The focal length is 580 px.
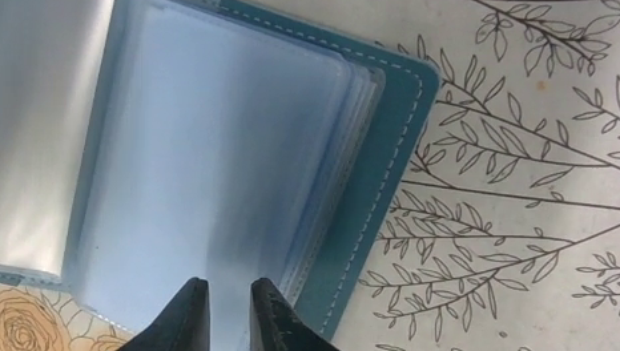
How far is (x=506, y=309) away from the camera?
0.150 m

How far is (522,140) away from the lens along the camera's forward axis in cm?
14.1

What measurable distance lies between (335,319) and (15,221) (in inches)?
3.72

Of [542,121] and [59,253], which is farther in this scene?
[59,253]

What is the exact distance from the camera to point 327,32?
0.146 m

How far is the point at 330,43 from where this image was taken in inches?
5.76

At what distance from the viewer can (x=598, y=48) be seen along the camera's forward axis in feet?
0.440

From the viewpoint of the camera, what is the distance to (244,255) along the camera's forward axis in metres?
0.153

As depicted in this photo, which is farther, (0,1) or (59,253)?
(59,253)

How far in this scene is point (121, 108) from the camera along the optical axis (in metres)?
0.149

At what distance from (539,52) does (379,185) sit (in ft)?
0.150

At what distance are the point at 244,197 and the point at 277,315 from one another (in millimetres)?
45

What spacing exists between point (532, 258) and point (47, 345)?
16.2 centimetres

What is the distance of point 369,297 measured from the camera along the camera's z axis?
0.159 m

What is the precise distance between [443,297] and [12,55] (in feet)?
0.418

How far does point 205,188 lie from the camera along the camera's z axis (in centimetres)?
15.0

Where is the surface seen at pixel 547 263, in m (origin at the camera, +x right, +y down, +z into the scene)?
(0.056, 0.022, 0.146)

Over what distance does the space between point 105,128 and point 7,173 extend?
0.096 ft

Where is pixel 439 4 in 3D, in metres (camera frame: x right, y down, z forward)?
(0.029, -0.039, 0.140)

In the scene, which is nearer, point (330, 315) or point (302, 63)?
point (302, 63)

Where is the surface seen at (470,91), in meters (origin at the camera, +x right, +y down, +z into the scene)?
(0.037, -0.019, 0.142)
